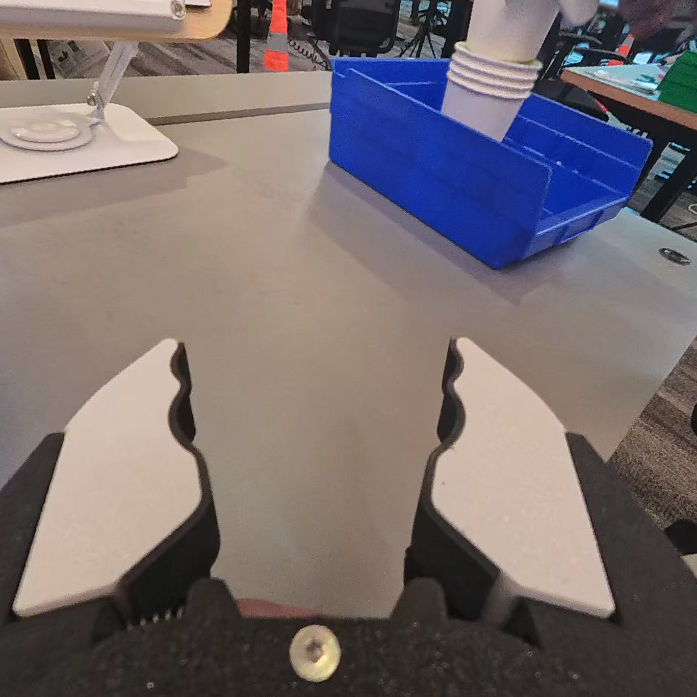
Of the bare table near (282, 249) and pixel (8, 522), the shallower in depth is pixel (8, 522).
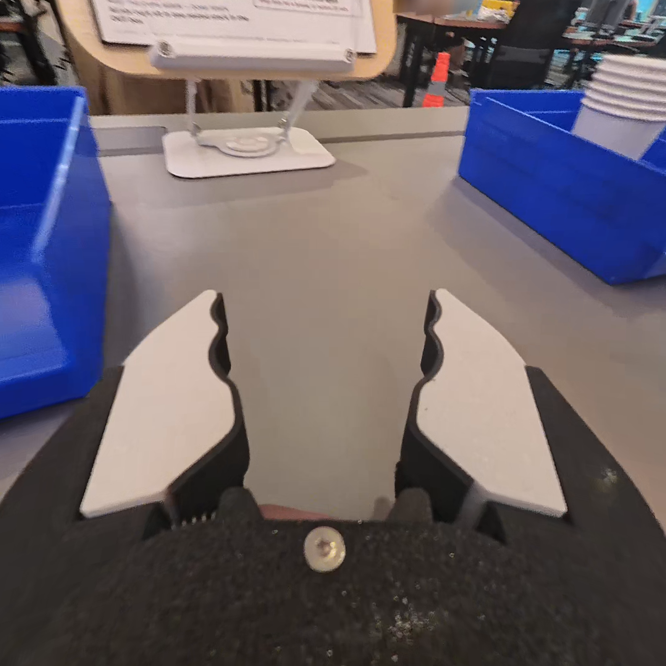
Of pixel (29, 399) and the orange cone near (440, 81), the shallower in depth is pixel (29, 399).
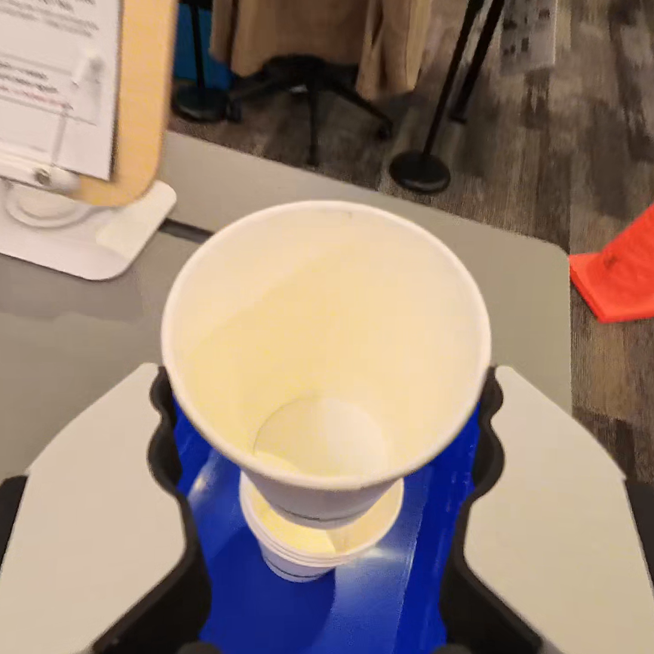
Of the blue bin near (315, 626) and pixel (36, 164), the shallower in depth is the blue bin near (315, 626).
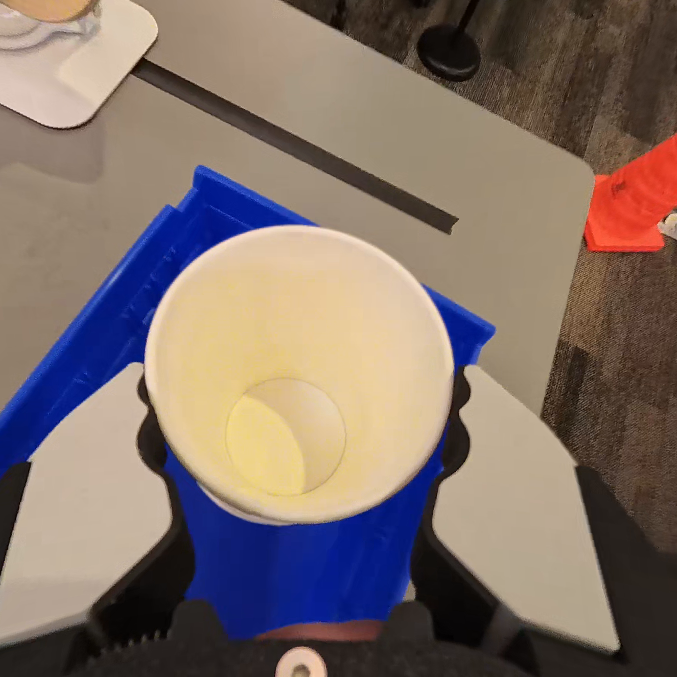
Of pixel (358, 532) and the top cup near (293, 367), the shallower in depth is the top cup near (293, 367).
